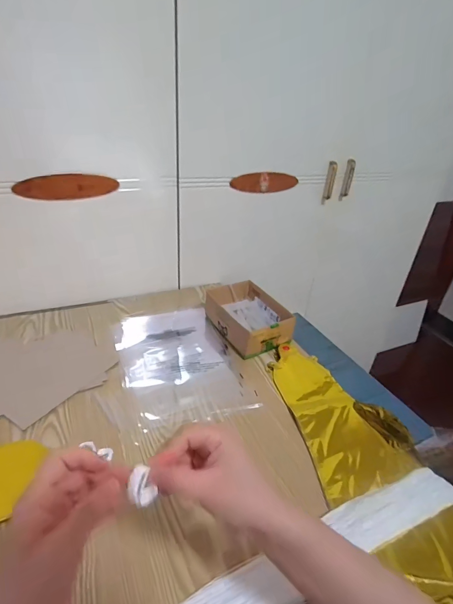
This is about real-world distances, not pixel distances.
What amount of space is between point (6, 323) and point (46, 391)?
24.5 cm

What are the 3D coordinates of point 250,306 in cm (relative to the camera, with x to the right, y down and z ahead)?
(5.9, 1.1, 80.2)

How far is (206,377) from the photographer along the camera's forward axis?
2.050ft

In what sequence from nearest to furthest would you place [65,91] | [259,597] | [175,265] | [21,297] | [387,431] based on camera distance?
[259,597] < [387,431] < [65,91] < [21,297] < [175,265]

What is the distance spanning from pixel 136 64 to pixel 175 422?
671 mm

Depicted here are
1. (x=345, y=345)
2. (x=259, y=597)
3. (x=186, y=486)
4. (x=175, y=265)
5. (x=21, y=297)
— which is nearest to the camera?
(x=186, y=486)

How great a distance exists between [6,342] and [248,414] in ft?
1.667

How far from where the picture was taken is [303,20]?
49.5 centimetres

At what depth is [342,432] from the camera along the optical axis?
54.2 centimetres

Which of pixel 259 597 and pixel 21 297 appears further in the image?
pixel 21 297

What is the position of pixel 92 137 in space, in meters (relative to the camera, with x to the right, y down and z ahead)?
(-0.280, -0.344, 0.693)

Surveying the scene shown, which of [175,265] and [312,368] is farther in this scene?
[175,265]

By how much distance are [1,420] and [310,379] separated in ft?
1.739

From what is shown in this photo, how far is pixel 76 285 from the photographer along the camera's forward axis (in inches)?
31.66

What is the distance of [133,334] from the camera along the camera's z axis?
0.706m

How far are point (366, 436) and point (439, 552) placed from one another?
16.4 cm

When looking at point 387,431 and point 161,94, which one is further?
point 161,94

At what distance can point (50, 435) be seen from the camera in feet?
1.641

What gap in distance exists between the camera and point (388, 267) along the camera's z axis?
147.5 centimetres

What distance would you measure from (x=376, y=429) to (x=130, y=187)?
0.708 metres

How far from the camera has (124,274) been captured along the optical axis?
852 millimetres

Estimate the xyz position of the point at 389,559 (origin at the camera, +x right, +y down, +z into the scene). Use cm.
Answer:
(19.2, 30.3, 38.9)

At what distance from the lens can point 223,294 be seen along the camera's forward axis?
0.794 metres
